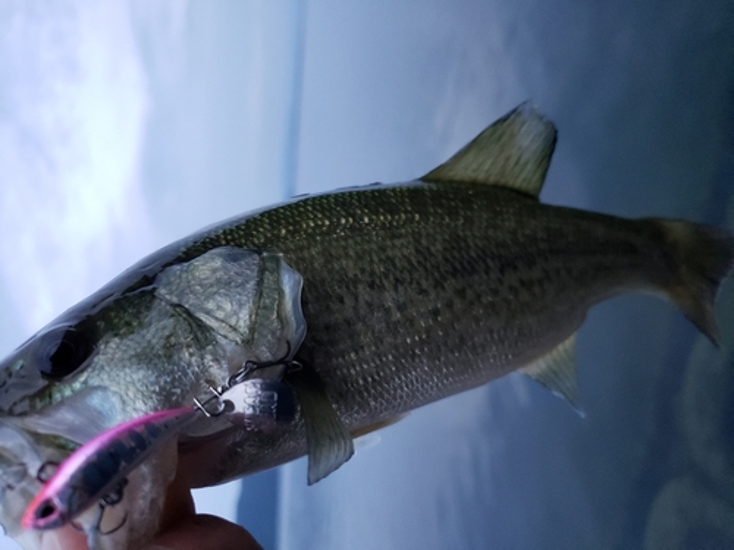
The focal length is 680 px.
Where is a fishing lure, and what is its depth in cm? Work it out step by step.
Location: (143, 442)
Edge pixels: (22, 518), (284, 383)
Apparent size = sqrt((284 - 22)**2 + (518 - 383)**2) = 295 px
Physical size ~ 6.3 cm
Depth = focal length * physical size / apparent size = 680 * 6.3 / 295 = 14.5 cm
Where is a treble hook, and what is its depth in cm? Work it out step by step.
Location: (103, 508)
Edge pixels: (87, 531), (126, 478)
Apparent size = sqrt((126 - 87)**2 + (531 - 478)**2) = 66 px
Physical size ~ 1.5 cm
Depth = focal length * physical size / apparent size = 680 * 1.5 / 66 = 15.5 cm
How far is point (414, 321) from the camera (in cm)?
20.3
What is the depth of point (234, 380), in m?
0.17
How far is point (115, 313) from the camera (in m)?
0.17
